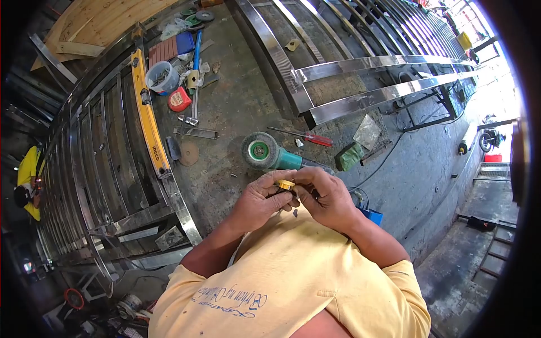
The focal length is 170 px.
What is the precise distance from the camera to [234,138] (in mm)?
562

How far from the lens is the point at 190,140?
0.563 m

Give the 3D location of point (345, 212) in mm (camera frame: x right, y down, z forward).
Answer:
(136, 81, 248)

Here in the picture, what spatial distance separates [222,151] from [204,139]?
0.076 m

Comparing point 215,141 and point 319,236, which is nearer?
point 319,236

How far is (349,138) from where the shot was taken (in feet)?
1.820

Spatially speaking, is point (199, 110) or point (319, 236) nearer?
point (319, 236)

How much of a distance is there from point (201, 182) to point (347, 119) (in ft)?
1.827

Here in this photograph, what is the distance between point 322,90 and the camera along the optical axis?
559 millimetres

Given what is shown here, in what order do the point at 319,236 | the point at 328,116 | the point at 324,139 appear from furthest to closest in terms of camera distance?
1. the point at 324,139
2. the point at 328,116
3. the point at 319,236

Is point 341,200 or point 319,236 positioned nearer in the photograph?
point 341,200

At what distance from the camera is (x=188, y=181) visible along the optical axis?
1.823ft

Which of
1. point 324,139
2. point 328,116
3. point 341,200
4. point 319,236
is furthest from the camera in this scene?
point 324,139

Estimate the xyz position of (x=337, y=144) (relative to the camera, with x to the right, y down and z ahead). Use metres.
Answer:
(0.264, -0.061, 0.556)

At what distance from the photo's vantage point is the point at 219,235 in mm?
297

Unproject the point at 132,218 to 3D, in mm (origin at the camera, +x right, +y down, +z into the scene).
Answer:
(-480, 211, 497)

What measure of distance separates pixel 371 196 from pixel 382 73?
120.3cm

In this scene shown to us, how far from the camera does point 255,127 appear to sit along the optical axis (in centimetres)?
55.9

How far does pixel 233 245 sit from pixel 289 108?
0.450 metres

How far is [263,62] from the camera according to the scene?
564mm

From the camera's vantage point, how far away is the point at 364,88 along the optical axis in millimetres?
557

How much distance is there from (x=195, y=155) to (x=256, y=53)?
1.429ft

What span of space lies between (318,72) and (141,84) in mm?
631
